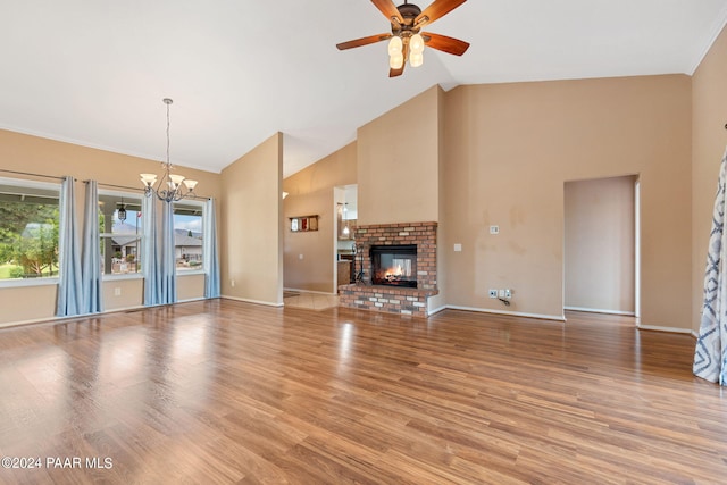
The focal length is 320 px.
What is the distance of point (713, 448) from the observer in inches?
70.2

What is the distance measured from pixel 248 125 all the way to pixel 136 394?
14.7 feet

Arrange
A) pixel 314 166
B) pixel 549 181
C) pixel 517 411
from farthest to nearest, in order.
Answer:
pixel 314 166
pixel 549 181
pixel 517 411

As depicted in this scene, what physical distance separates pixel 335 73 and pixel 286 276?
5507 millimetres

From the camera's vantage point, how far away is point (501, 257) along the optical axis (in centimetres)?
520

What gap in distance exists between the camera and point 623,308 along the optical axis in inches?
203

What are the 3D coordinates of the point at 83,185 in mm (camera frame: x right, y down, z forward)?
(-4593, -932, 5250)

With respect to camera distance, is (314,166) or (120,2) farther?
(314,166)

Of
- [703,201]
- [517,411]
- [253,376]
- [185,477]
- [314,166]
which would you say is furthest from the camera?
[314,166]

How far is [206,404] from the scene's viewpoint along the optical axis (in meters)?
2.28

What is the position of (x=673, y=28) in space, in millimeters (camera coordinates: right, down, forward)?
(3202, -2209, 3311)

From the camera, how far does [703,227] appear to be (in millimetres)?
3635

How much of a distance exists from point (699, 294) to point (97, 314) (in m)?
8.57

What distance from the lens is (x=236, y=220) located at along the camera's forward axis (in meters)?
6.87

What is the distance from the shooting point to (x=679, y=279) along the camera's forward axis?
4078 mm

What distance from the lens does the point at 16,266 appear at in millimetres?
4754

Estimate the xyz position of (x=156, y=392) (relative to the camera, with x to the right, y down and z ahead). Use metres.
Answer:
(-1.61, 1.16, 2.48)

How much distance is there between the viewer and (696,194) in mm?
3852

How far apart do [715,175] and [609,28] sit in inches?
75.3

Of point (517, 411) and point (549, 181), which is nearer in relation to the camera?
point (517, 411)

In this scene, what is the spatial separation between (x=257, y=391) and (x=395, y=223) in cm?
380

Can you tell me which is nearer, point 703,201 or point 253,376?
point 253,376

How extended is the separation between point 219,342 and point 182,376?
99cm
